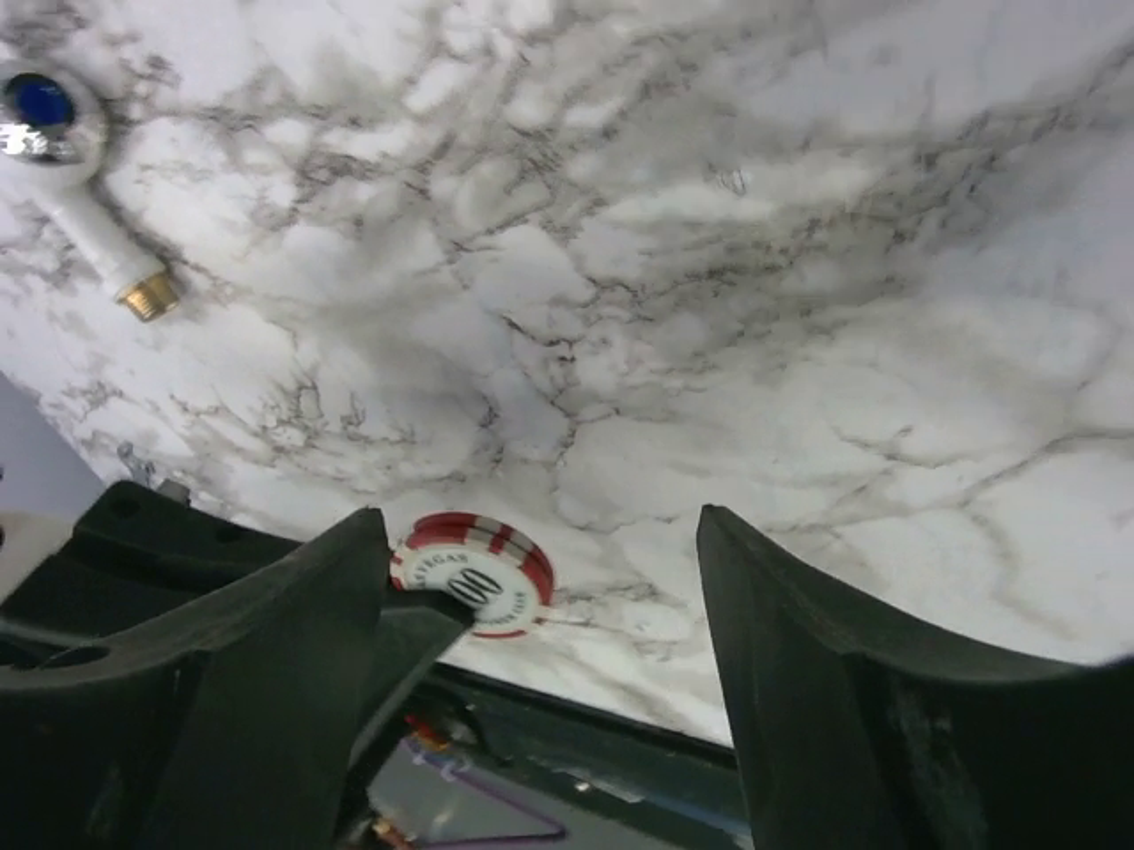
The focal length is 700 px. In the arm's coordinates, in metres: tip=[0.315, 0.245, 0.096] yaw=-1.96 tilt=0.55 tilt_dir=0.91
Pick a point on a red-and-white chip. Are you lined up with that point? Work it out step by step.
Red-and-white chip: pixel (470, 556)
Spot straight below the gripper: (690, 337)
Offset right in the picture ≈ -0.015 m
Offset up in the picture ≈ -0.014 m
Picture right, in the arm's axes = (cos(yaw), sin(yaw)) = (cos(-1.96), sin(-1.96)) = (-0.379, -0.925)
Picture up, in the arm's axes = (-sin(yaw), cos(yaw)) = (0.925, -0.379)
Move = offset right × picture right + offset up × picture up = -0.015 × (-0.379, -0.925) + (-0.014) × (0.925, -0.379) = (-0.007, 0.019) m
Goal = tip + move = (0.315, 0.245) + (-0.007, 0.019) = (0.308, 0.264) m
Distance to move = √((-0.007)² + 0.019²) = 0.02025 m
Lined up (within 0.02 m)? 0.02025 ≥ 0.02, so no
